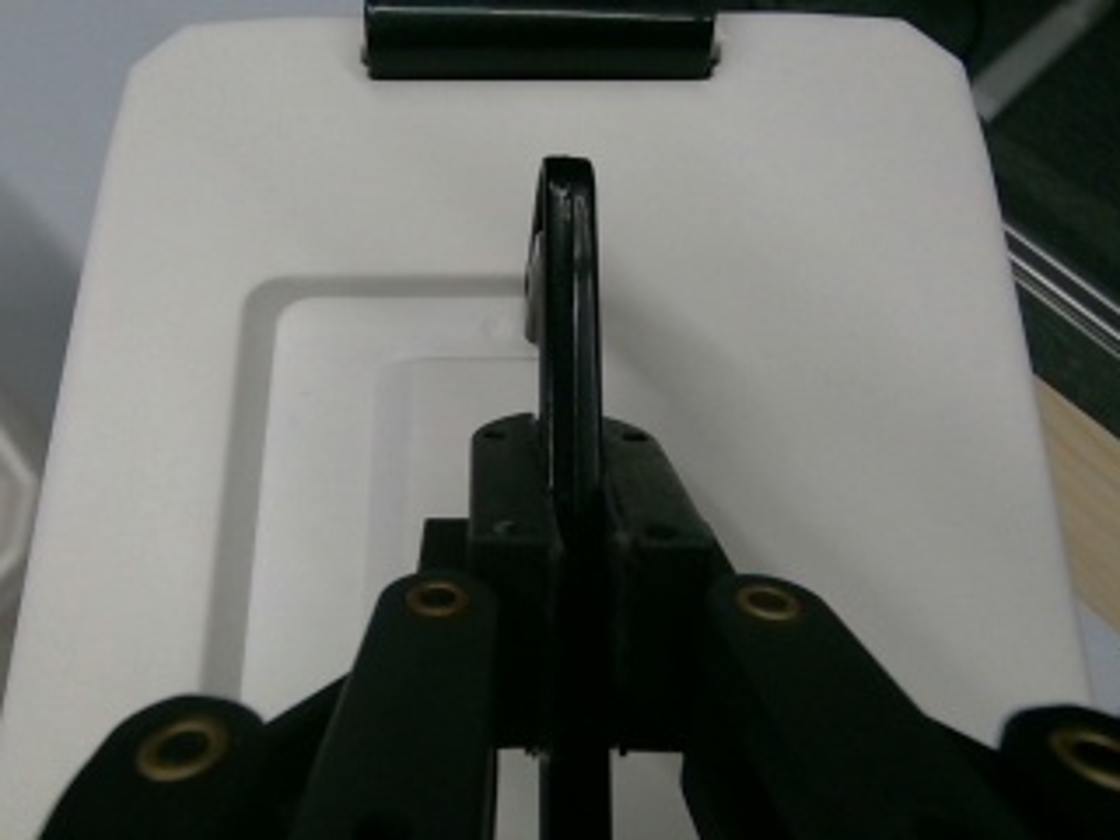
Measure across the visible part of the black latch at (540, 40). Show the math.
True size ≈ 7.4 cm
Endpoints: (365, 40), (712, 40)
Size in the image = 712 - 365 = 347 px
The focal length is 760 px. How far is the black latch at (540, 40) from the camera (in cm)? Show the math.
Depth = focal length · true size / size in the image = 760 · 7.4 / 347 = 16.2 cm
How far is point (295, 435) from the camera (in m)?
0.14
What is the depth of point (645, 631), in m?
0.07
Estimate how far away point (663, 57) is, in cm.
16.4
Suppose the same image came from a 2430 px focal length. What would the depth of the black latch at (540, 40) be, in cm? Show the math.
Depth = focal length · true size / size in the image = 2430 · 7.4 / 347 = 51.8 cm
